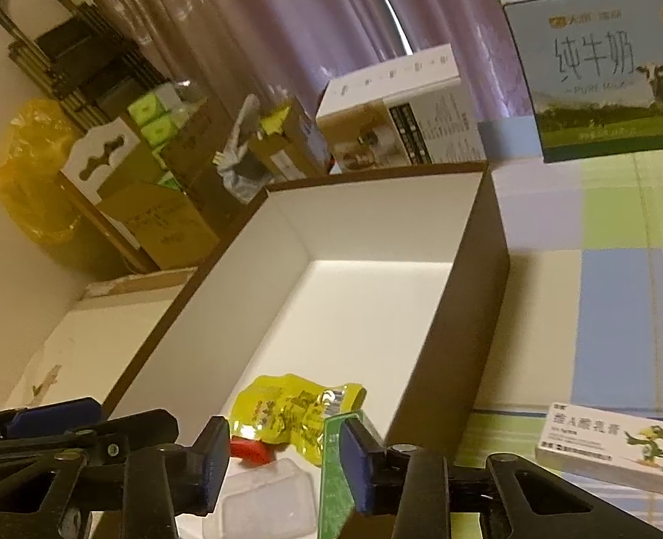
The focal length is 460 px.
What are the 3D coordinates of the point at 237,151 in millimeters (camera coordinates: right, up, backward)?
(-227, 296, -1103)

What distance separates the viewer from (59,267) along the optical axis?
4.637 feet

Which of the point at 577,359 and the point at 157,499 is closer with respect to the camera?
the point at 157,499

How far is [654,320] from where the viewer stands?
301 mm

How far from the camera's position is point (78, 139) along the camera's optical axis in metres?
1.275

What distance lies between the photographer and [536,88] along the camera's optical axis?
1.417 ft

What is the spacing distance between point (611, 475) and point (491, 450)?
9.1 cm

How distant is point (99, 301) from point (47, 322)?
232 millimetres

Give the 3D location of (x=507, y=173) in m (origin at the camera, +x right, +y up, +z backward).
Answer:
(0.208, 0.115, -0.509)

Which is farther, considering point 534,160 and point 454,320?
point 534,160

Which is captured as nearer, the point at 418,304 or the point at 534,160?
the point at 418,304

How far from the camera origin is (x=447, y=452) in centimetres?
28.6

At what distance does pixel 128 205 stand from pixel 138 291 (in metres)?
0.304

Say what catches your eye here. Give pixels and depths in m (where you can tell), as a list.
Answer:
- white medicine box [624,447]: 0.229 m
- small red packet [250,451]: 0.347 m
- yellow snack packet [286,416]: 0.364 m
- green carton [332,502]: 0.255 m
- clear plastic tray [261,514]

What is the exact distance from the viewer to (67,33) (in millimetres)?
1400

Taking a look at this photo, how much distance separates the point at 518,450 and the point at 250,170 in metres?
0.988

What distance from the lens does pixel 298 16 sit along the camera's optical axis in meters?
1.368

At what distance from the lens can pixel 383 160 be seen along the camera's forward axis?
0.537 metres
